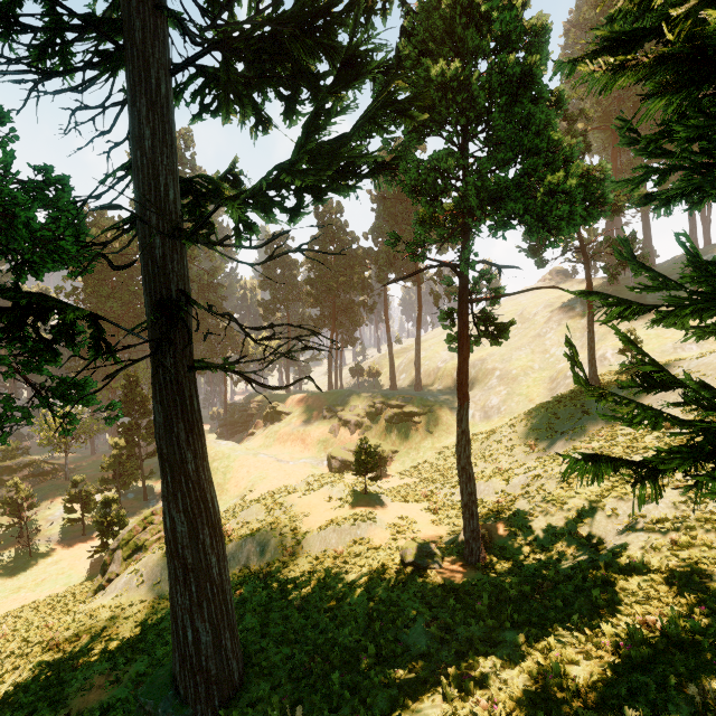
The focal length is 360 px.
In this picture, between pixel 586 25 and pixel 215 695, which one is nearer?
pixel 215 695

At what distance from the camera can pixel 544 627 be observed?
30.0 feet

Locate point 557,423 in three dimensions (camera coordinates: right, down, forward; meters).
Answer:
(15.58, 5.10, 27.92)

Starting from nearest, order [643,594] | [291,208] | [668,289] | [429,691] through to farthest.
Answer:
[668,289] → [429,691] → [643,594] → [291,208]

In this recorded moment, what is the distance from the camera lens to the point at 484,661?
846cm

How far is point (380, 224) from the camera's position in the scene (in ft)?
167

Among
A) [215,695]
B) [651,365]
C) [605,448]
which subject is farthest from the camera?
[605,448]

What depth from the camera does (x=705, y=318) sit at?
4254 mm

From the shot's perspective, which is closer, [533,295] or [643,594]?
[643,594]

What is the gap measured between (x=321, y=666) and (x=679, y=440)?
1674 cm

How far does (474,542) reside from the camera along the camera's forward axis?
13.9 meters

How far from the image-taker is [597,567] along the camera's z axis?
35.3 ft

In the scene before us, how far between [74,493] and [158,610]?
999 inches

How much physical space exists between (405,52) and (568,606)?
1704 centimetres

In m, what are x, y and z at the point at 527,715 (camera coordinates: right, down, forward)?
(3.19, 6.72, 6.73)

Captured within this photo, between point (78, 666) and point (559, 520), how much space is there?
20414 mm

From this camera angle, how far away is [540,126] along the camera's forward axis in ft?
37.1

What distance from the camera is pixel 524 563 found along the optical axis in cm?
1316

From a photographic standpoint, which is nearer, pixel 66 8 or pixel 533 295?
pixel 66 8

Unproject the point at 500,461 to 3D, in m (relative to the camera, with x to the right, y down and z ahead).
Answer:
(11.18, 8.11, 28.06)

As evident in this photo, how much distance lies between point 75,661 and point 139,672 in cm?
382

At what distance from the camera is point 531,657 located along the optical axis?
26.4ft

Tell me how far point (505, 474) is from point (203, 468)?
61.1 feet
